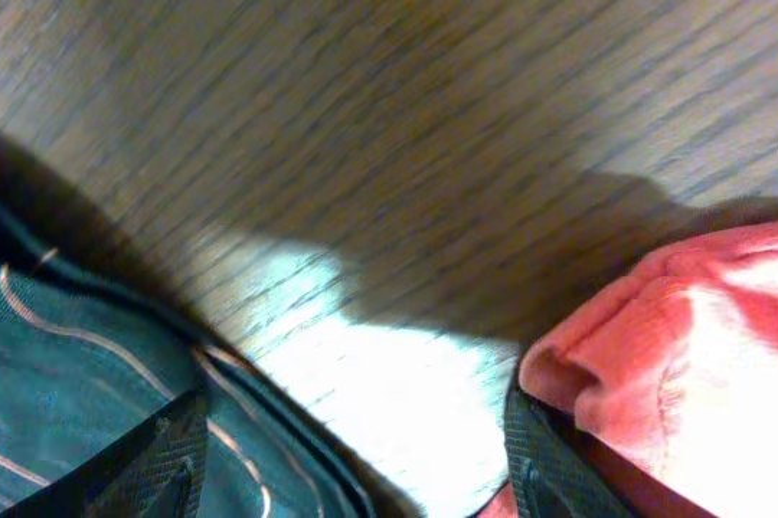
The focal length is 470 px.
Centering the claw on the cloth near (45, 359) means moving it 68 mm left and 8 mm up.
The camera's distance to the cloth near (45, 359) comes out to 102 mm.
